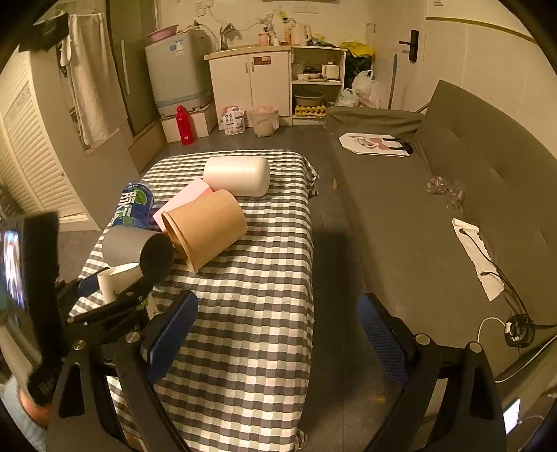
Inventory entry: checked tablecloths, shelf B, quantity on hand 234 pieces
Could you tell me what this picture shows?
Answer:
A black gripper reaches over a table with a checked cloth and several colourful objects, in a room with a grey couch on the right and a white cabinet at the back.
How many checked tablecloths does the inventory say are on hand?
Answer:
234 pieces
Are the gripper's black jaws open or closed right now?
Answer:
Open, spread wide apart
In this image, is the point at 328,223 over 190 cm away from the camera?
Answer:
no
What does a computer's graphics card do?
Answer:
It processes and produces the images shown on the screen.
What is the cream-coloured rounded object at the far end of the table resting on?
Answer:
It is resting on a black and white checked cloth.
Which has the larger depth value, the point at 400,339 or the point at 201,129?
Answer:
Out of the point at 400,339 and the point at 201,129, the one further from the camera is the point at 201,129.
